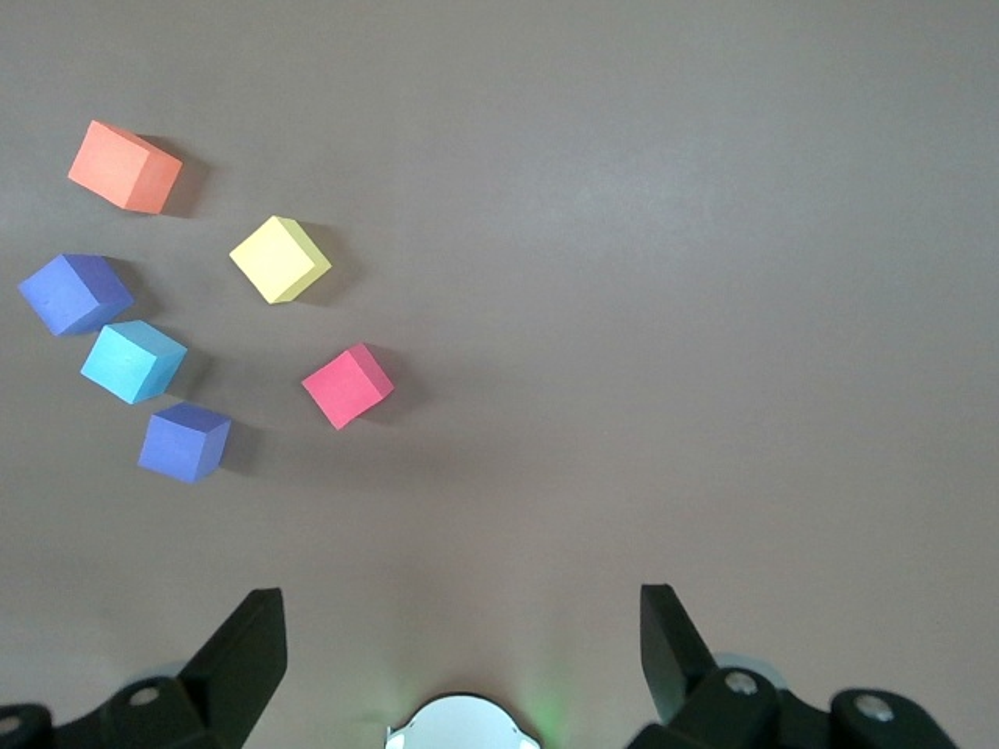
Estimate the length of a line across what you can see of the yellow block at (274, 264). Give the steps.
Actual size ≈ 7.1 cm
Opposite edges: (253, 282), (308, 236)
Size in pixels = sqrt((308 - 253)^2 + (282 - 236)^2) = 72 px
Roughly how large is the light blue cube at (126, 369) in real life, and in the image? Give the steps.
Actual size ≈ 7.8 cm
Opposite edges: (112, 393), (153, 328)
Size in pixels = sqrt((153 - 112)^2 + (393 - 328)^2) = 77 px
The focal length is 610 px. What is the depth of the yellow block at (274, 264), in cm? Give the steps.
Distance from the camera = focal length * actual size / size in pixels = 610 * 7.1 / 72 = 60.2 cm
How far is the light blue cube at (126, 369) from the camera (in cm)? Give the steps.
Distance from the camera = focal length * actual size / size in pixels = 610 * 7.8 / 77 = 61.8 cm
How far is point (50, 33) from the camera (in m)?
0.614
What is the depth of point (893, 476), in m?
0.669
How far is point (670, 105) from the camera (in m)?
0.608
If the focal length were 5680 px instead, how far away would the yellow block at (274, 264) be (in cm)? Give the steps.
Distance from the camera = focal length * actual size / size in pixels = 5680 * 7.1 / 72 = 560.1 cm
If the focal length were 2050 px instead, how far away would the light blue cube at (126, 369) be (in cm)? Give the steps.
Distance from the camera = focal length * actual size / size in pixels = 2050 * 7.8 / 77 = 207.7 cm
